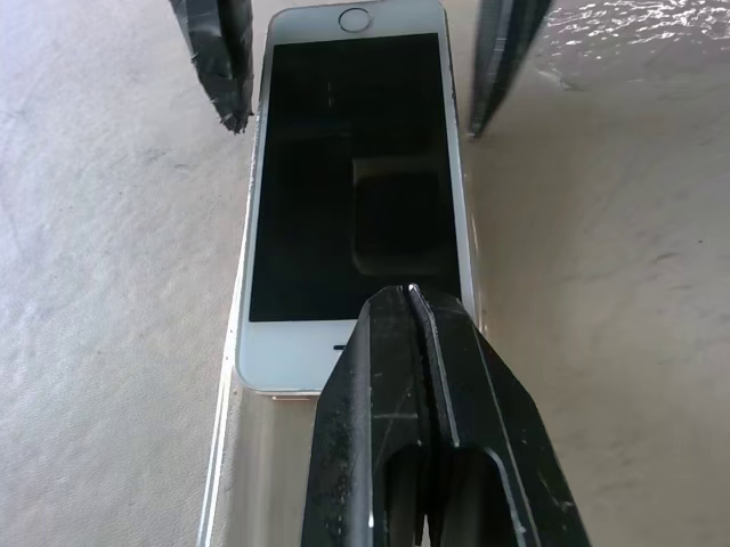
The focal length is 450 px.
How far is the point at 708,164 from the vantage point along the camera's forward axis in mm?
120

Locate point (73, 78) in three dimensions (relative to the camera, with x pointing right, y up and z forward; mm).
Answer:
(-115, 78, 175)

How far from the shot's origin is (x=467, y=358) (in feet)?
0.220

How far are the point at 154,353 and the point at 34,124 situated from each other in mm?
114

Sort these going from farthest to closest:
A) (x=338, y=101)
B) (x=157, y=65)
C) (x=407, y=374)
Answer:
(x=157, y=65)
(x=338, y=101)
(x=407, y=374)

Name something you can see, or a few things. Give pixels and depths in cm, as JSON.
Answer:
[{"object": "case", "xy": [224, 455], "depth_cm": 9.9}, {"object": "phone", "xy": [356, 195], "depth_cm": 11.2}]

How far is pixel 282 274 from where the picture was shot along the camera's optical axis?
0.346 ft

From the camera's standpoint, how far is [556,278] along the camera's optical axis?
10.8cm

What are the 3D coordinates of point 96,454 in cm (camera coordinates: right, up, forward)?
(-6.1, -4.1, 10.2)

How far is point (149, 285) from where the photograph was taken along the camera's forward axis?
0.123m

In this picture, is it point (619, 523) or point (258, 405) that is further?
point (258, 405)

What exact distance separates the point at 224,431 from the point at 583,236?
9.9 cm

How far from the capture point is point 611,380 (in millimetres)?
96

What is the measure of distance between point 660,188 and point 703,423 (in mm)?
61

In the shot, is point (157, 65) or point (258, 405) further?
point (157, 65)

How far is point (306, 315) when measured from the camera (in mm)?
101

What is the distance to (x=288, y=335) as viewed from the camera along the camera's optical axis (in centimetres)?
10.0
